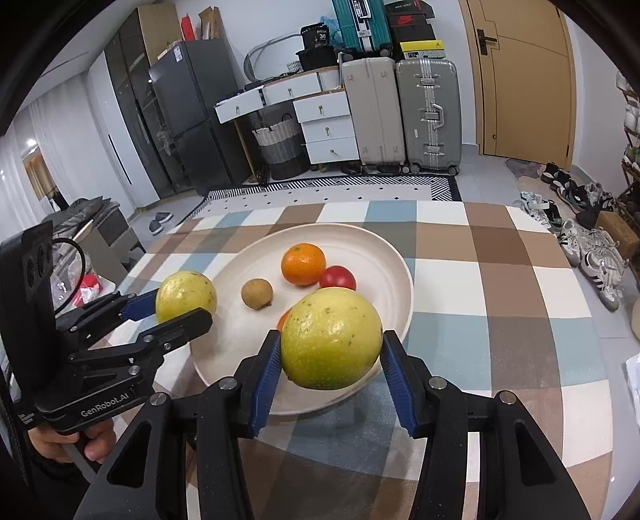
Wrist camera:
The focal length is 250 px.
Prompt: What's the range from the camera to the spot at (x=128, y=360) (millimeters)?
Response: Approx. 97 millimeters

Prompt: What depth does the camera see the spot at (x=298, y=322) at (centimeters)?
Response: Approx. 10.2 centimeters

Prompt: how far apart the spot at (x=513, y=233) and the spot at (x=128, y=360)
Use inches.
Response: Approx. 14.4 inches

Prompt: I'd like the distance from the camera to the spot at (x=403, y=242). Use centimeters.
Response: Approx. 25.6 centimeters

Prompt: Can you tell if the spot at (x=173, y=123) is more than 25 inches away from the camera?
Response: Yes

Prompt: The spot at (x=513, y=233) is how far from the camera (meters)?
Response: Approx. 0.228 meters

